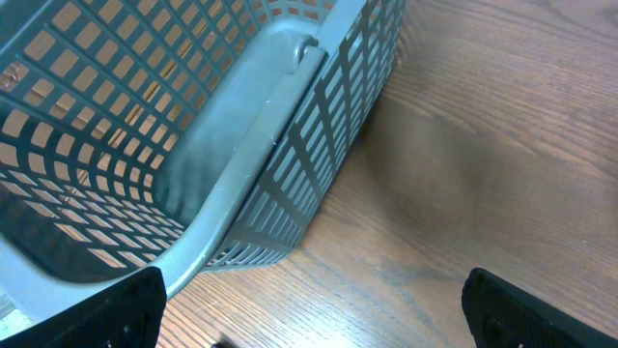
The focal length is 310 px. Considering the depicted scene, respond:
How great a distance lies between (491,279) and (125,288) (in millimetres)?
97

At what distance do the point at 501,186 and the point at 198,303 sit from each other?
40.6 cm

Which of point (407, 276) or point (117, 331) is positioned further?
point (407, 276)

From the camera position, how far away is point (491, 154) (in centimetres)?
39.5

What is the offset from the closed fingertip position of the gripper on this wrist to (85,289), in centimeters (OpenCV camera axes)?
(-9.7, 1.6, 3.9)

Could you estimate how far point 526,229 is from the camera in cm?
35.7

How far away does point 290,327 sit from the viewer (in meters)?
0.369

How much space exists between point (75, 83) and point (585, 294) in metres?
0.573

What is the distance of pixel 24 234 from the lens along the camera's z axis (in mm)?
168

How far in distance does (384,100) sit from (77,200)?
0.384 m

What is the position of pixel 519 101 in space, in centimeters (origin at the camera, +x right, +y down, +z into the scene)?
(27.5, -9.6, 41.2)

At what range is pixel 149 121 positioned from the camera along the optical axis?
0.408 metres

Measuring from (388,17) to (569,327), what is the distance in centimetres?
28.7

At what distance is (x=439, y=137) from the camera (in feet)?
1.364

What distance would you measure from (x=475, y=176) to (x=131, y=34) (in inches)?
17.25

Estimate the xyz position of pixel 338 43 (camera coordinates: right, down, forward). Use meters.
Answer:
(0.014, -0.071, 0.170)

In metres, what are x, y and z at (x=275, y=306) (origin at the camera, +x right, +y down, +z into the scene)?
(-0.044, 0.161, 0.380)

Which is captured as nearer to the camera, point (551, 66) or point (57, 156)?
point (57, 156)

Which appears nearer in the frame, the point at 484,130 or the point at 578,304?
the point at 578,304

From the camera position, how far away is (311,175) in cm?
28.4

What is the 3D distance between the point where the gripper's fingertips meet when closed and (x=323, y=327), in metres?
0.303

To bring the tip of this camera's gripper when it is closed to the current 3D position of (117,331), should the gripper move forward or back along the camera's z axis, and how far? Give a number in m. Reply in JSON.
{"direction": "back", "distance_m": 0.018}

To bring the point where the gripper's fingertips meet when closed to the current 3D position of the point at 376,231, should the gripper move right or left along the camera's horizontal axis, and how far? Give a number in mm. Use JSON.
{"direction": "right", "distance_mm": 81}

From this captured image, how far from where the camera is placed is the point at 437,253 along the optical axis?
366 mm

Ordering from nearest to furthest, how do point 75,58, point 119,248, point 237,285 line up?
point 119,248 < point 75,58 < point 237,285

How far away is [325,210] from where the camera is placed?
16.17 inches

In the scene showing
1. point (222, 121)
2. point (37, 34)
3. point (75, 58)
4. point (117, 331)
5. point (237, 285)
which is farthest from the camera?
point (222, 121)
